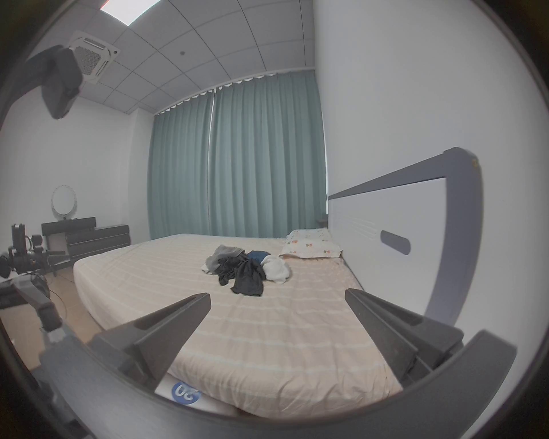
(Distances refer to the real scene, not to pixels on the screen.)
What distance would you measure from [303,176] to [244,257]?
1.402 metres

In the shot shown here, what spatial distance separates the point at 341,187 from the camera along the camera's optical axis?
1.016 m

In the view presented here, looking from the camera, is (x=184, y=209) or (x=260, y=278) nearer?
(x=260, y=278)

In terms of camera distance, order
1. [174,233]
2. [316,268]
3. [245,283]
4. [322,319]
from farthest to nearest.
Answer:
[174,233] > [316,268] > [245,283] > [322,319]

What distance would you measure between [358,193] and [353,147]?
0.870 feet

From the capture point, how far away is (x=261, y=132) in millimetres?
1891

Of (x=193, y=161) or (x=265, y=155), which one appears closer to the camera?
(x=265, y=155)

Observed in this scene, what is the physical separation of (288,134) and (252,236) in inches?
59.04

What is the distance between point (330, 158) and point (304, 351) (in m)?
1.532

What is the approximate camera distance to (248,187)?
200.9 cm

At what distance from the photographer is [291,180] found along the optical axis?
6.215 feet

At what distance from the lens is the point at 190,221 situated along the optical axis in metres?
2.267

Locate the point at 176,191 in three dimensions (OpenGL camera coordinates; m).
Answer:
(-1.692, 0.492, -2.278)

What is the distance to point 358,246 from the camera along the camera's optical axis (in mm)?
615

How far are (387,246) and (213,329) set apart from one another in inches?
22.99

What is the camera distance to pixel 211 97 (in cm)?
199.2

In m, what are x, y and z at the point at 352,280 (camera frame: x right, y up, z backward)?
(0.366, -0.284, -0.617)

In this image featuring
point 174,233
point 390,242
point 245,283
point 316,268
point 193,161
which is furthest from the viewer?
point 174,233

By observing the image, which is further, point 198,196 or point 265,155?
point 198,196

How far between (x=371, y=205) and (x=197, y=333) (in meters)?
0.726

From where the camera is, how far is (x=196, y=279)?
694mm

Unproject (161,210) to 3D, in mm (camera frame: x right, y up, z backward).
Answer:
(-2136, 168, -2406)

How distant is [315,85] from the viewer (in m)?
1.660
